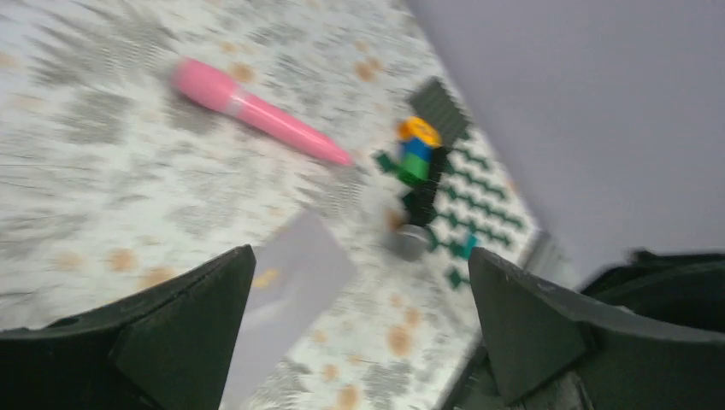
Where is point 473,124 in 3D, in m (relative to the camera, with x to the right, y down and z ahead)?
(0.235, -0.182, 0.790)

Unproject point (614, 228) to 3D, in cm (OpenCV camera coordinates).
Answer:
(53.5, 4.2, 77.9)

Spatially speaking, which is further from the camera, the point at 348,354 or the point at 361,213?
the point at 361,213

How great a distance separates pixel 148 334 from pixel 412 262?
500mm

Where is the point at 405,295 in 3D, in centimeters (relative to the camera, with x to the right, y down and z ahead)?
(6.0, 12.6, 53.2)

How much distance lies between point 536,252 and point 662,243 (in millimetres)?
241

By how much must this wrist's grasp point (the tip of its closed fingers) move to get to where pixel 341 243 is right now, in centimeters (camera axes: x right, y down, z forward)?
(-2.8, 2.7, 34.2)

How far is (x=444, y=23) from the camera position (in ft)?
2.53

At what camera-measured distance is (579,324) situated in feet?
0.24

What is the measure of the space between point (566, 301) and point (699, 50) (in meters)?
0.74

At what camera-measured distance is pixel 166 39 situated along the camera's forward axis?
42.6 centimetres

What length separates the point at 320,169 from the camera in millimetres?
506

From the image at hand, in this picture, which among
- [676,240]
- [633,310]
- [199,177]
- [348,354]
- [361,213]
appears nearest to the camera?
[633,310]

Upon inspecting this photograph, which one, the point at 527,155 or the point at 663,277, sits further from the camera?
the point at 527,155

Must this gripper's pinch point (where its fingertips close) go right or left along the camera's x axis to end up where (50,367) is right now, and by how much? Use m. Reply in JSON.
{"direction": "left", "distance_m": 0.044}

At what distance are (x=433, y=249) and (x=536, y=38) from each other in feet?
1.50

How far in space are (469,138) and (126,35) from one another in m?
0.61

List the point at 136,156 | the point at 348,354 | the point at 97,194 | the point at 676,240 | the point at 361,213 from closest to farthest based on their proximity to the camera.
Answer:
the point at 97,194 < the point at 136,156 < the point at 348,354 < the point at 361,213 < the point at 676,240

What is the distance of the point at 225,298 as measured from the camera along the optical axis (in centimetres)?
11.8

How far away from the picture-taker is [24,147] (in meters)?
0.32

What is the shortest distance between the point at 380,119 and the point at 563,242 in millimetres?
556

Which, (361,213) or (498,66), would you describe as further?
(498,66)

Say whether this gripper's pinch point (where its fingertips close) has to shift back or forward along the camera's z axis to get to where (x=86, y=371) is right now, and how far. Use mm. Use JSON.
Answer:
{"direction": "back", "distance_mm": 89}

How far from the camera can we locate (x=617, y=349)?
6.1cm

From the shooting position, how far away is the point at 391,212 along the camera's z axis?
22.28 inches

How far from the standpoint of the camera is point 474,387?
0.56 m

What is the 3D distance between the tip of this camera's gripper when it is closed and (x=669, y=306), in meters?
0.26
